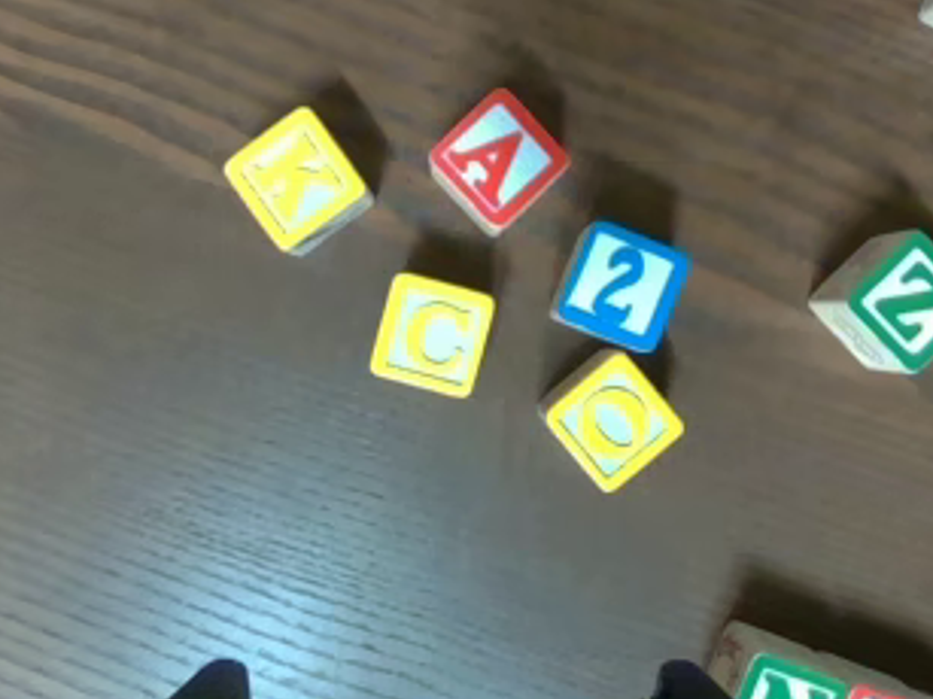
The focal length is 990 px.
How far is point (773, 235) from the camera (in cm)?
30.6
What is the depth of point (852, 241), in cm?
30.6
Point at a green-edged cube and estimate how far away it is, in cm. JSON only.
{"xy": [895, 302], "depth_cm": 27.6}
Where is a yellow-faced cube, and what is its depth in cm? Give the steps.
Position in the image: (609, 414)
Endpoints: (573, 373), (646, 463)
Span in the image = √((646 - 573)² + (463 - 373)²) = 116 px
Actual span ≈ 3.3 cm
Distance = focal length · actual span / span in the image = 990 · 3.3 / 116 = 28.2 cm
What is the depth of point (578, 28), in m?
0.303
